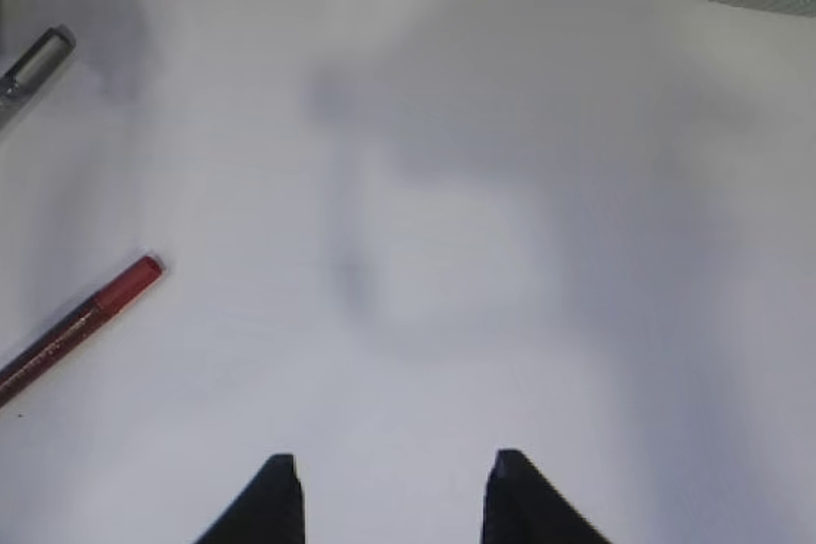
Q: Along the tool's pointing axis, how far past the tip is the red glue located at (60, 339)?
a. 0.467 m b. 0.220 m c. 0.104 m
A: b
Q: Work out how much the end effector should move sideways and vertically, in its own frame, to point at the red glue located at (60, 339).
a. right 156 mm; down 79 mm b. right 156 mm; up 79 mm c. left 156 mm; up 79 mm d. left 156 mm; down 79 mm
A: d
